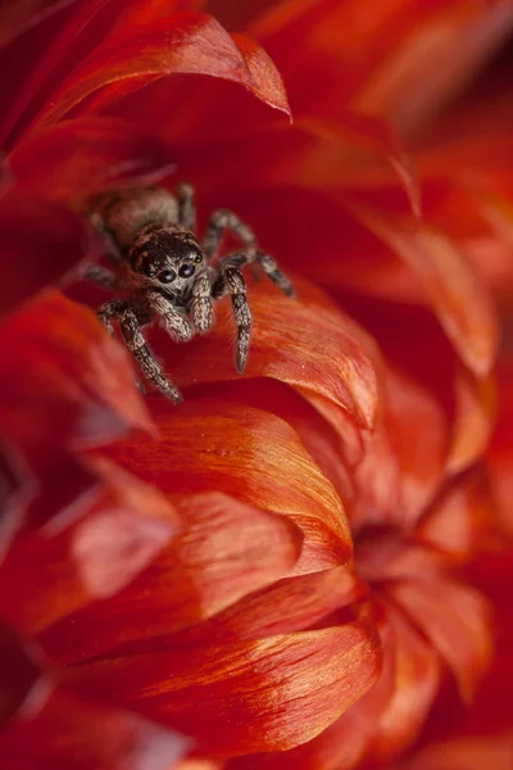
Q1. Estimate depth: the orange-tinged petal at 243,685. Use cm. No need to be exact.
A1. 9 cm.

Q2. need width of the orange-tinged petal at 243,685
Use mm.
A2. 5 mm wide.

